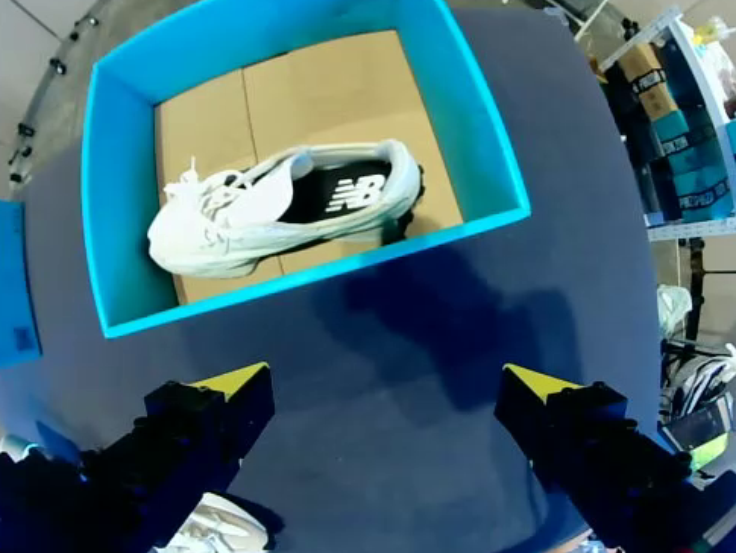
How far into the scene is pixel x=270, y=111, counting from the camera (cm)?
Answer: 33.6
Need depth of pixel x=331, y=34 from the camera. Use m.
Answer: 0.318
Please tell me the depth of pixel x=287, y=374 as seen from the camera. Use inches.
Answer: 13.9
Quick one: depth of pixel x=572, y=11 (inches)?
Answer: 39.4
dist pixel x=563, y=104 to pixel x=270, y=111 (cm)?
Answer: 40.3
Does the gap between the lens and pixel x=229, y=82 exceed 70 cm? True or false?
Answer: false
